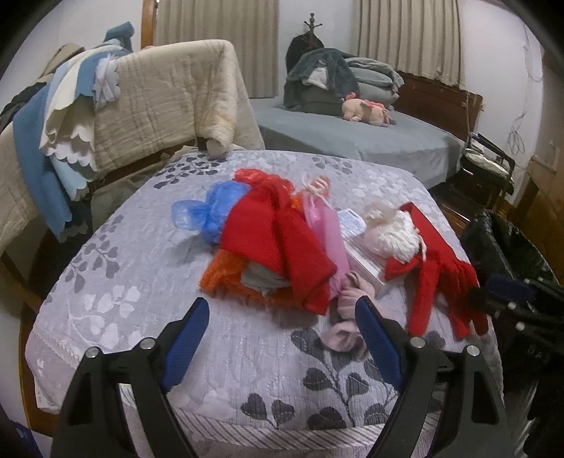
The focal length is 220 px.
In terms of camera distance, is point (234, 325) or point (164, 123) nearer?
point (234, 325)

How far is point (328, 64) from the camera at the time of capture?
1049 millimetres

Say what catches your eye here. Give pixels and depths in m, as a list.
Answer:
- red garment [278,240]: 0.153 m
- white box [366,264]: 0.181 m
- pink plush toy [368,111]: 1.025 m
- pink bag [329,229]: 0.173 m
- blue plastic bag [204,215]: 0.208 m
- crumpled pale pink cloth [347,317]: 0.152 m

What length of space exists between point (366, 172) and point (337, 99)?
1083 millimetres

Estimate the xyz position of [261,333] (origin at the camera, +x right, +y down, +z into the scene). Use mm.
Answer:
(-17, 76, 165)

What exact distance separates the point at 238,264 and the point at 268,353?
73 millimetres

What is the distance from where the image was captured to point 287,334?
16.5cm

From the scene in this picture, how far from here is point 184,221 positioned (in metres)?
0.19

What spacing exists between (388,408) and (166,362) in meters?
0.16

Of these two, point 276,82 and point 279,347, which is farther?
point 276,82

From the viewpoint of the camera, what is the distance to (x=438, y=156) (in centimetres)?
107.1

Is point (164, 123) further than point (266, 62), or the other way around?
point (266, 62)

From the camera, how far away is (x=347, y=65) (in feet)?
3.44

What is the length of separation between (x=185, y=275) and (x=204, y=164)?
0.29 m

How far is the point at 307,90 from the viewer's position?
47.29 inches

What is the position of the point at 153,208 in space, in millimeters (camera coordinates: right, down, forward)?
(-200, -50, 293)

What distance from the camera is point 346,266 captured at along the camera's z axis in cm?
17.6

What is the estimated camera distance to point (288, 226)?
0.15 m
